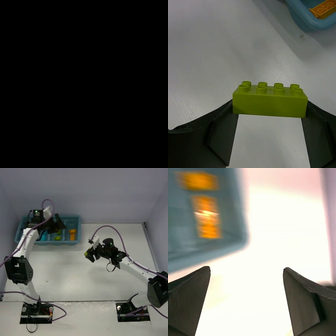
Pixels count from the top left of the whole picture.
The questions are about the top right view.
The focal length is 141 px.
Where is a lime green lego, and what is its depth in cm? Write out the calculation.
Location: (268, 102)
Endpoints: (232, 96), (307, 101)
Span in the image = sqrt((307 - 232)^2 + (101 - 96)^2) = 75 px
Real span: about 6.4 cm
Distance from the camera = focal length * real span / span in the image = 141 * 6.4 / 75 = 12.0 cm
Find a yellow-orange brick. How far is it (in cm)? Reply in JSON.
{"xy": [324, 9], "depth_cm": 33.4}
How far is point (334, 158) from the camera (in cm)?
6.8
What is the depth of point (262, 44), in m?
0.341
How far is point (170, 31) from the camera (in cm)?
35.2
